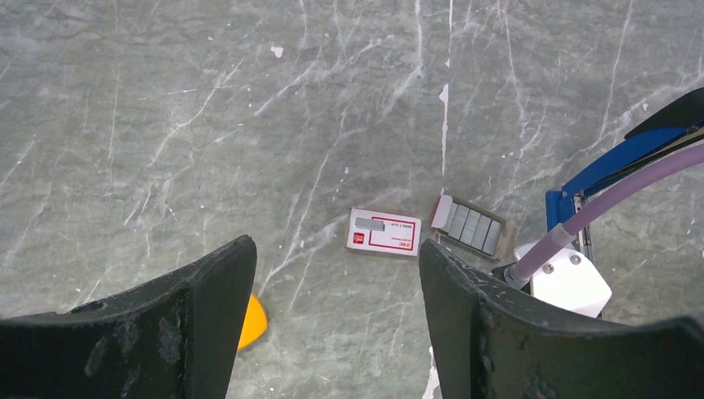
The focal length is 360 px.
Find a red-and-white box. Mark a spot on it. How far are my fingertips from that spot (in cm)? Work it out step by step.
Where the fingertips would meet: at (336, 244), depth ≈ 14.9 cm
Red-and-white box: at (382, 232), depth ≈ 33.6 cm
Forward = object depth - fingertip depth = 33.6 - 14.9 = 18.7 cm
Right of the fingertips ≈ 3.5 cm
Down from the fingertips ≈ 1.1 cm
Straight-line distance = √(forward² + right² + down²) = √(18.7² + 3.5² + 1.1²) = 19.1 cm
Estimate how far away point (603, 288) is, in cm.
19.9
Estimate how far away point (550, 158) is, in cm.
39.9
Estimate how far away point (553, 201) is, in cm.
38.4
